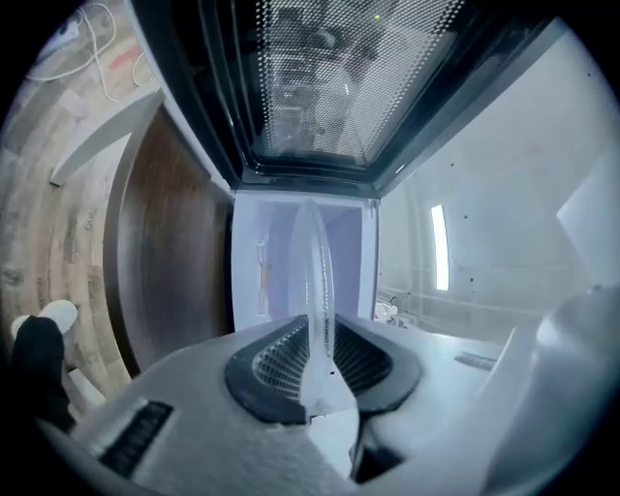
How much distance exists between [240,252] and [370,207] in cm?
21.0

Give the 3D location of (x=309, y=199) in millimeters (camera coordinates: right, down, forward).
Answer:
(-6, -70, 209)

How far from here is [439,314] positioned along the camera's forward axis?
2212 mm

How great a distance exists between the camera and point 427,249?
2710 millimetres

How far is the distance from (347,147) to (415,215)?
3.857m

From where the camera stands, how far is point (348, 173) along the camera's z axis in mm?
178

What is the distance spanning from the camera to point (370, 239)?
0.225m

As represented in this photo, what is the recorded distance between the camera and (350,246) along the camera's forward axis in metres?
0.243

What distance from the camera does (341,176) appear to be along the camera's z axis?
0.592 feet

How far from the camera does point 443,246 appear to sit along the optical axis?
237.7 cm

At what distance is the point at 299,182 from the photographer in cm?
18.5

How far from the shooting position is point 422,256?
281.2 centimetres

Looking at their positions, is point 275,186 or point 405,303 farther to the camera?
point 405,303

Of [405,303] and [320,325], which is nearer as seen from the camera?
[320,325]

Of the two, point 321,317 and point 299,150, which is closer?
point 321,317

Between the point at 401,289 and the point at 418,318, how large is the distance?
0.855m

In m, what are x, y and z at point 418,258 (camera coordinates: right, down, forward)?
(2.395, 0.266, 2.932)

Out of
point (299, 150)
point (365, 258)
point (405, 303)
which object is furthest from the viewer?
point (405, 303)

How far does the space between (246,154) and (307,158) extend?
7.2 cm

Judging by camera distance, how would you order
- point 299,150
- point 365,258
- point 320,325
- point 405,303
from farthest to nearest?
point 405,303 → point 365,258 → point 299,150 → point 320,325

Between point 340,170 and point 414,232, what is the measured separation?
376.5 cm

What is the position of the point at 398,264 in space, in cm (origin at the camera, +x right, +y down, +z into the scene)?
(220.8, 47.6, 346.5)

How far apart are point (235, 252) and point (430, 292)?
3.567m
